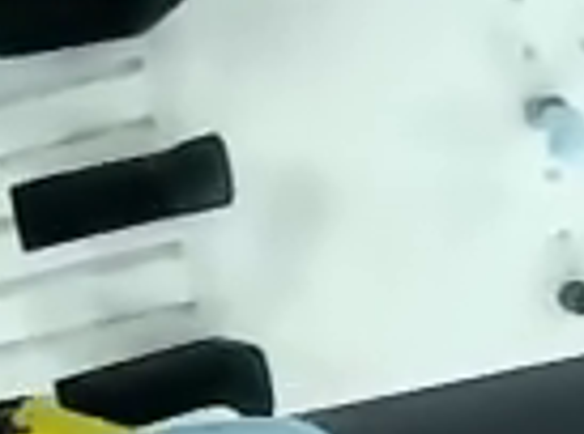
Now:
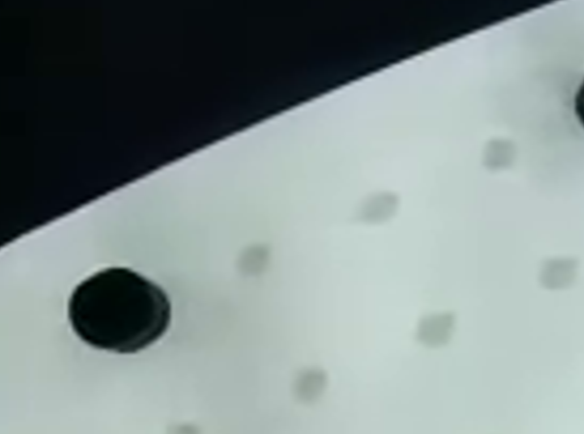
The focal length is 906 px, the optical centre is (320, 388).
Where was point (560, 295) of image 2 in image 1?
out of view
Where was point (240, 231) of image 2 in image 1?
out of view
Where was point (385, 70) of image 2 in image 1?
out of view
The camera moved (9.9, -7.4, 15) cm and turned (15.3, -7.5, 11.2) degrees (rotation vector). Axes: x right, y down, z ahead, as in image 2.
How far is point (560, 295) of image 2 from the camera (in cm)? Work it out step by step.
In image 1: out of view, so can't triangulate
Depth by eye ≈ 12.8 cm
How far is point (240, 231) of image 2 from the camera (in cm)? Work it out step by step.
In image 1: out of view, so can't triangulate
Depth by eye ≈ 13.2 cm
